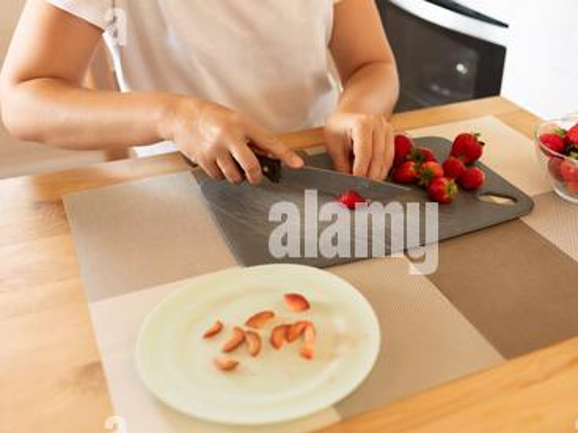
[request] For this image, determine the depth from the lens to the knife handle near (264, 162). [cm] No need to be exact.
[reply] 105 cm
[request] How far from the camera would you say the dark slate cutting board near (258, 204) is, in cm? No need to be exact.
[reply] 105 cm
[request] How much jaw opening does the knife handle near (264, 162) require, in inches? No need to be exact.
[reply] 1 in
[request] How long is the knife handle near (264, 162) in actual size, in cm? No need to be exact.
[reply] 10 cm
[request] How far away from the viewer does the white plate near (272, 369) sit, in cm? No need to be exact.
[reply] 84 cm
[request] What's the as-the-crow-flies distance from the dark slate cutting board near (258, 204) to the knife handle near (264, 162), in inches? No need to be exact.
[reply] 2 in
